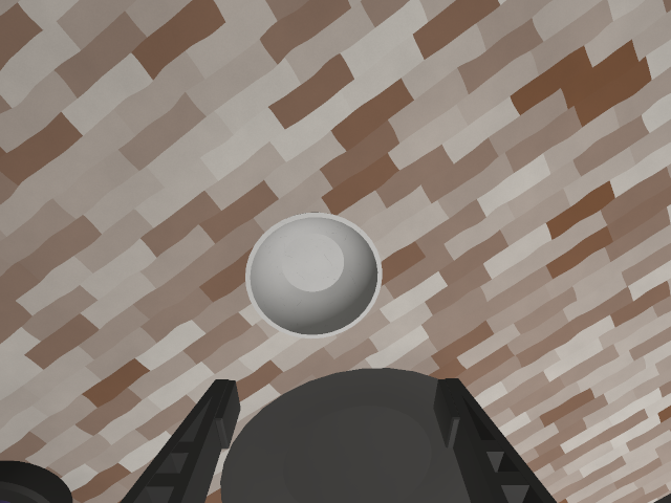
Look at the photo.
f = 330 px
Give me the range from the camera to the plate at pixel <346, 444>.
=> 29.8 centimetres
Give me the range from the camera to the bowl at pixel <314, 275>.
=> 24.1 centimetres
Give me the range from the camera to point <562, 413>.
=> 32.1 centimetres
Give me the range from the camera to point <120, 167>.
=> 20.8 centimetres
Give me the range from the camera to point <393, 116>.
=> 21.6 centimetres
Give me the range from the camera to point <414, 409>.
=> 28.9 centimetres
